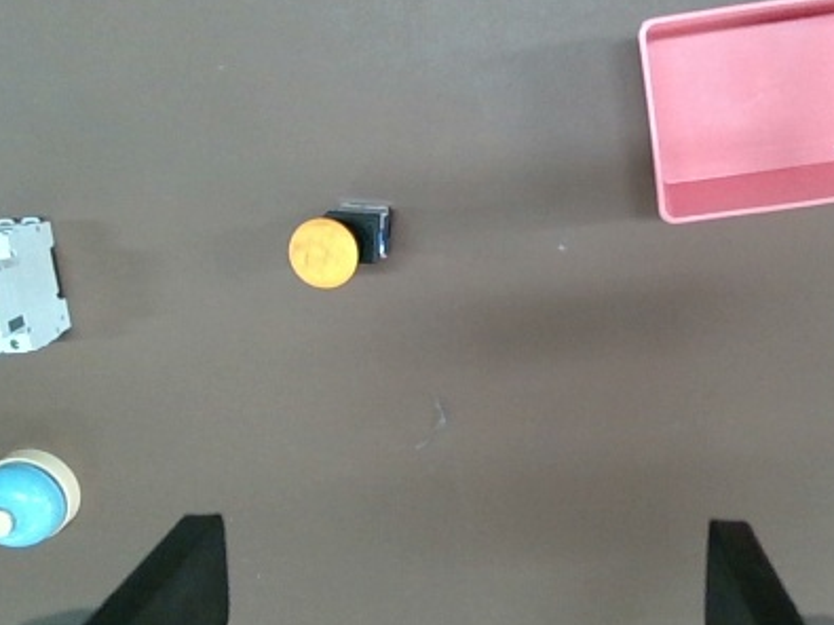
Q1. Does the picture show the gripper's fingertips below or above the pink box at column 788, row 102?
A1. below

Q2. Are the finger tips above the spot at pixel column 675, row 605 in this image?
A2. yes

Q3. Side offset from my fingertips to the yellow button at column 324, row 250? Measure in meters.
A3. left by 0.097 meters

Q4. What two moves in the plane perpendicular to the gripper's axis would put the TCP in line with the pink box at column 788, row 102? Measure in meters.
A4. right by 0.170 meters, then up by 0.106 meters

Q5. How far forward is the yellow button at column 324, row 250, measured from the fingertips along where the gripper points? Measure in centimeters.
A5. 28.3 centimeters

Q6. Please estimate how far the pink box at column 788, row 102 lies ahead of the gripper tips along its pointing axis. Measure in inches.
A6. 13.4 inches

